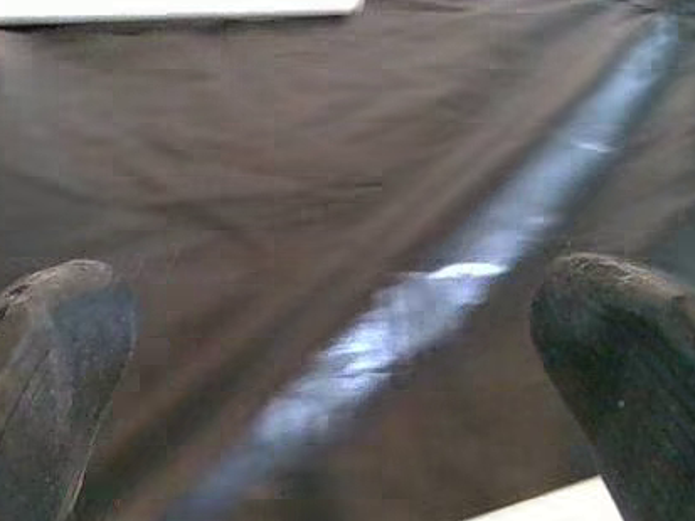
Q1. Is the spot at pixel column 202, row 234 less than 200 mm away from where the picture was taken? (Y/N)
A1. N

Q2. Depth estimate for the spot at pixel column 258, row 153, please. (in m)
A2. 0.341 m, roughly.

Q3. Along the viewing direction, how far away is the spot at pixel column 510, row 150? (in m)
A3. The spot at pixel column 510, row 150 sits about 0.371 m away.

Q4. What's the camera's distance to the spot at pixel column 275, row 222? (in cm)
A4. Close to 29.6 cm.

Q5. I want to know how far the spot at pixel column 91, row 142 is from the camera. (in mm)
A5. That's 330 mm.

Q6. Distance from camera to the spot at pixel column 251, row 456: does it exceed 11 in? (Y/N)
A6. N

